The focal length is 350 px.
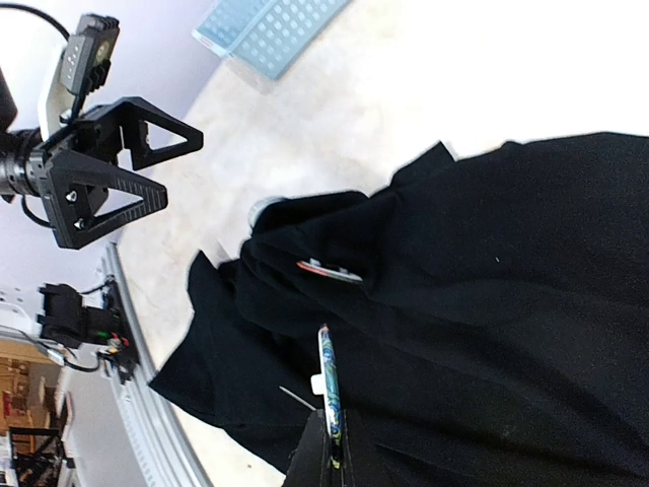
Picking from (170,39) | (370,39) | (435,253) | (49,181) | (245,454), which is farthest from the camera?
(170,39)

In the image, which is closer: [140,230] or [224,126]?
[224,126]

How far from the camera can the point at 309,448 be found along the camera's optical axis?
0.072 meters

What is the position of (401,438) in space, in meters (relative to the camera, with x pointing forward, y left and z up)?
(0.199, -0.049, -0.128)

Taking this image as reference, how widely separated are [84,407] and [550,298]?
81.6 cm

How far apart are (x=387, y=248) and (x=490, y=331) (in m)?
0.090

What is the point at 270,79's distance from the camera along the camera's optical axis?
1.356 ft

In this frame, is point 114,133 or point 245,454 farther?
point 245,454

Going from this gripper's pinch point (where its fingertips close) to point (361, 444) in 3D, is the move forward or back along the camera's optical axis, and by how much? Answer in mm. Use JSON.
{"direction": "back", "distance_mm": 22}

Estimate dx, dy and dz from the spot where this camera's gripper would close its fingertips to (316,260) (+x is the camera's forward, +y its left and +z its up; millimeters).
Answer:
(125, 8, 42)

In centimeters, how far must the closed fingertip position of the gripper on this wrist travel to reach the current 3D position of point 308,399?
16.3

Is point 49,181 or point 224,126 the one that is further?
point 224,126

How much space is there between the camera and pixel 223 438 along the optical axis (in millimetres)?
309

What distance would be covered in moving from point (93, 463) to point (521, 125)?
0.859 meters

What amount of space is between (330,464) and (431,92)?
0.966ft

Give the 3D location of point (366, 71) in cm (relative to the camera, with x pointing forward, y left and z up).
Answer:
(33.1, -4.1, 18.0)

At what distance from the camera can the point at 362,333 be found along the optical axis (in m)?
0.240

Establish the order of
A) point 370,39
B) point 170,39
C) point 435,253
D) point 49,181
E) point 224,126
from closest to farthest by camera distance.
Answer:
point 49,181, point 435,253, point 370,39, point 224,126, point 170,39

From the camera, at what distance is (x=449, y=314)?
0.666 feet

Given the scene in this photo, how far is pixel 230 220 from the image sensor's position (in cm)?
39.0

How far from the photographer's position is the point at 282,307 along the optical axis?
0.262 metres

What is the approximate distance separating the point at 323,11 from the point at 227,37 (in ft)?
0.709

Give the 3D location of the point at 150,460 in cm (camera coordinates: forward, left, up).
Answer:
(37.3, 24.6, -30.2)

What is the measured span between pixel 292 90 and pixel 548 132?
11.62 inches

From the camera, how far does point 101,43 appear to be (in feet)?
0.543

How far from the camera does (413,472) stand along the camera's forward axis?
0.611 ft

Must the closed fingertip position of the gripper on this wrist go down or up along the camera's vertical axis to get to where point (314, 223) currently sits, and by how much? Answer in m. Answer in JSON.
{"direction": "up", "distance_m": 0.065}
